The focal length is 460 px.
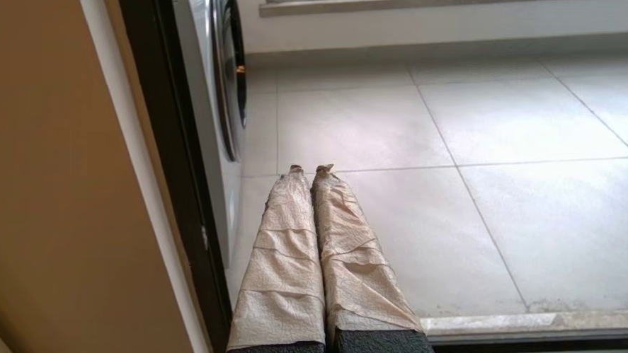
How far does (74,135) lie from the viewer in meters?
0.396

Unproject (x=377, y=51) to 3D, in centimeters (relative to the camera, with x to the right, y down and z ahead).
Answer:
(28.0, -56.3, 215.6)

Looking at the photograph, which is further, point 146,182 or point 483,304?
point 483,304

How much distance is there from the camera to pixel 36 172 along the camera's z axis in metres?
0.401

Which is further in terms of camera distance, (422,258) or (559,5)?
(559,5)

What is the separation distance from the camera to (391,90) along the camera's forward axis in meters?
1.924

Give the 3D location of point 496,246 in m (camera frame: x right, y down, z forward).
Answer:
(0.515, 0.201, 1.346)

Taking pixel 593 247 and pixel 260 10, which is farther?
pixel 260 10

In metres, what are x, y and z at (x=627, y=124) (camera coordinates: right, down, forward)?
(1.089, -0.176, 1.724)

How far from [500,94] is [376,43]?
593 millimetres

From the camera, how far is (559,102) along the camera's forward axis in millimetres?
1831

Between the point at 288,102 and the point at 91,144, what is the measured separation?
1.488m

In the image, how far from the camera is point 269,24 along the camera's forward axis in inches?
80.68

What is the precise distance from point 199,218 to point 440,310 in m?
0.816

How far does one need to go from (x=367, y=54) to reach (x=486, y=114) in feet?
2.023

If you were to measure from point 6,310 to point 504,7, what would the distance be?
7.208 ft

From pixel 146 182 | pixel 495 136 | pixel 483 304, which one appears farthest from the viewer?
pixel 495 136

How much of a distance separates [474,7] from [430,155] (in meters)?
0.867

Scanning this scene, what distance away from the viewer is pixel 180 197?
22.32 inches

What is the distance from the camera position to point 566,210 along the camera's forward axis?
4.710 feet

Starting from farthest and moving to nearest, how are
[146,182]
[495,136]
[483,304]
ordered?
[495,136], [483,304], [146,182]

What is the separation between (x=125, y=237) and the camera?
46.9 cm

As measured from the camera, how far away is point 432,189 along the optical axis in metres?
1.501
